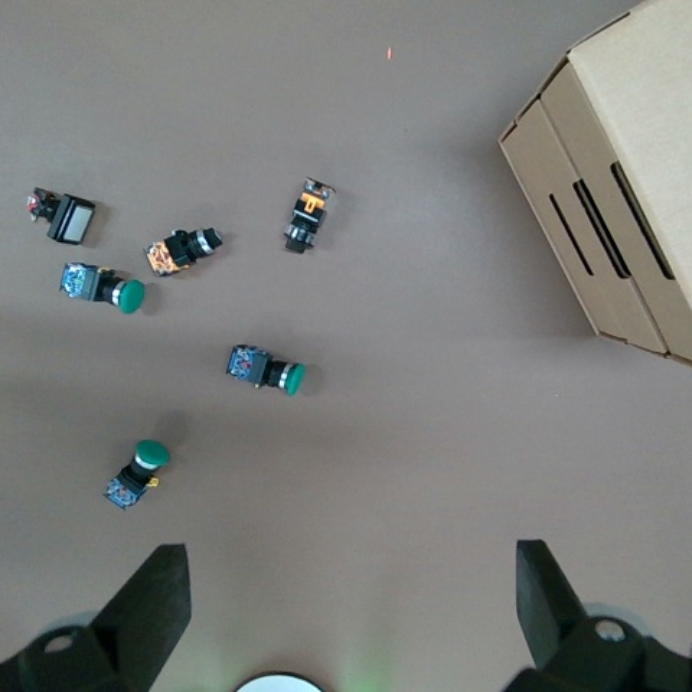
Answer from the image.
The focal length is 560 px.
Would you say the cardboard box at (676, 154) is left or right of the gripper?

right

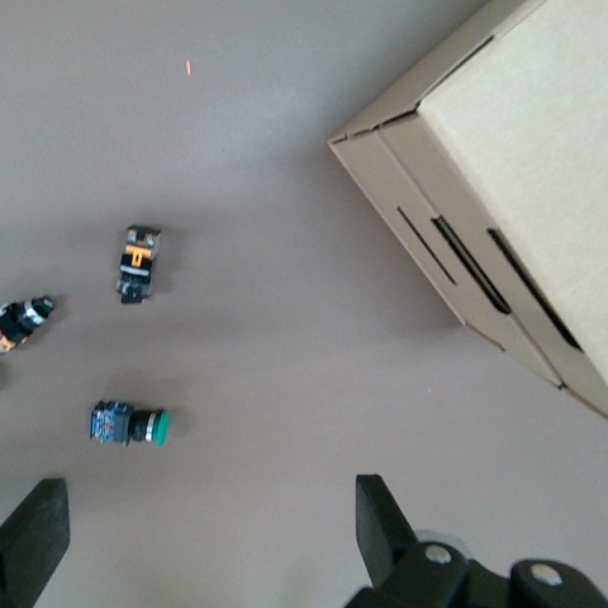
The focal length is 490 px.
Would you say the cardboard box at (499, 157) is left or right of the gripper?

right

